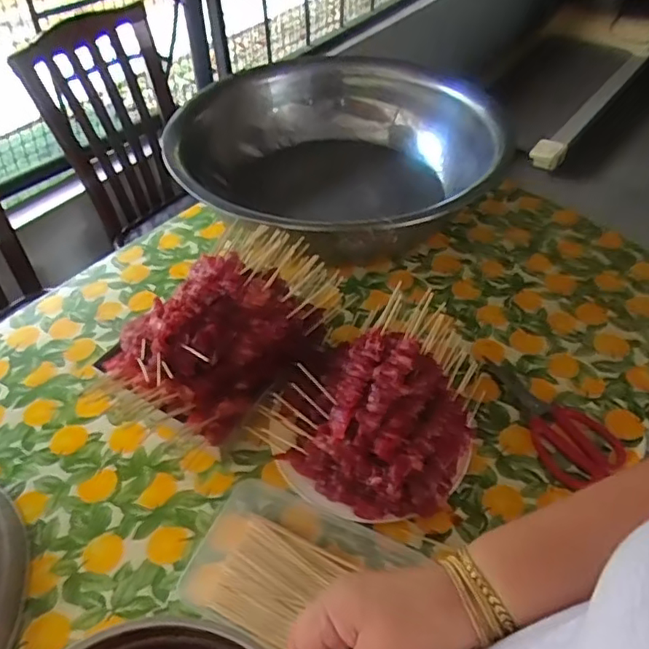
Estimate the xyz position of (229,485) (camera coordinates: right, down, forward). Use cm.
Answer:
(-12.1, 20.3, 72.7)

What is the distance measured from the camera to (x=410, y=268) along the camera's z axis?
102.0cm

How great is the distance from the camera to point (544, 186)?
2.577 m

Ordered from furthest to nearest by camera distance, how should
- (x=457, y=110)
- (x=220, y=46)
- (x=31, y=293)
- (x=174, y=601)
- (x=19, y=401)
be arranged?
(x=220, y=46)
(x=31, y=293)
(x=457, y=110)
(x=19, y=401)
(x=174, y=601)

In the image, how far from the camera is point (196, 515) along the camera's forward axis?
702 millimetres

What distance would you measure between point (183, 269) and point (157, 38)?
41.75 inches

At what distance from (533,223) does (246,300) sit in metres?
0.627

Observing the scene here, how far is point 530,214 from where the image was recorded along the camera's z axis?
1132 millimetres

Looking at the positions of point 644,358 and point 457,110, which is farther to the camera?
point 457,110

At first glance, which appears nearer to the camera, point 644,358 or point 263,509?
point 263,509

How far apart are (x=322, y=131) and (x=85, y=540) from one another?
3.094 ft

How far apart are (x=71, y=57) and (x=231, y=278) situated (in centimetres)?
99.1

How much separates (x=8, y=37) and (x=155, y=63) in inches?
14.67

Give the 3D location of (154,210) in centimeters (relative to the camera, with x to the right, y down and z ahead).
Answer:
(-49.5, -32.9, 166.1)

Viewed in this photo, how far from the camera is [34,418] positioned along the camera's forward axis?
79.5 cm

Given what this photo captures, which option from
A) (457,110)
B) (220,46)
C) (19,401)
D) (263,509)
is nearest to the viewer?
(263,509)

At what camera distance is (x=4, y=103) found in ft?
4.798

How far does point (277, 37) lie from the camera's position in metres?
2.172

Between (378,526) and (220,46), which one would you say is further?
(220,46)

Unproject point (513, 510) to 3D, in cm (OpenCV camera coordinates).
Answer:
(22.8, 22.5, 71.2)

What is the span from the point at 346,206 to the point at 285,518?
0.725m

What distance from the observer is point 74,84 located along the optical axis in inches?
56.01

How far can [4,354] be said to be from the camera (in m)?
0.884
